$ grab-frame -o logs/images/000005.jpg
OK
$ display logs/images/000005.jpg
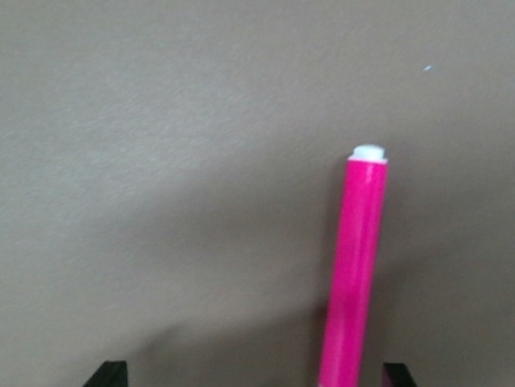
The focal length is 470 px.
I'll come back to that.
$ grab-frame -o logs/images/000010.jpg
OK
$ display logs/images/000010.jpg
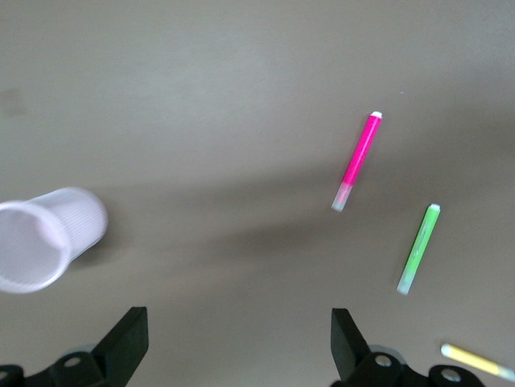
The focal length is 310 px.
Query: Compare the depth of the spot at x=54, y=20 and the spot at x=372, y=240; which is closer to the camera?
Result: Pretty sure it's the spot at x=54, y=20.
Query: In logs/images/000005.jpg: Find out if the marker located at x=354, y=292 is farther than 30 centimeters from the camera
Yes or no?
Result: No
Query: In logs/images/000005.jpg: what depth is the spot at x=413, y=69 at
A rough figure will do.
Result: Somewhere near 18 centimeters.
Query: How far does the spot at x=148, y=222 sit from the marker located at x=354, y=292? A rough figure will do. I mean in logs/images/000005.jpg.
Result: 8 centimeters or so.
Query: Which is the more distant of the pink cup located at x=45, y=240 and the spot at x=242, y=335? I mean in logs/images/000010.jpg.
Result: It's the spot at x=242, y=335.
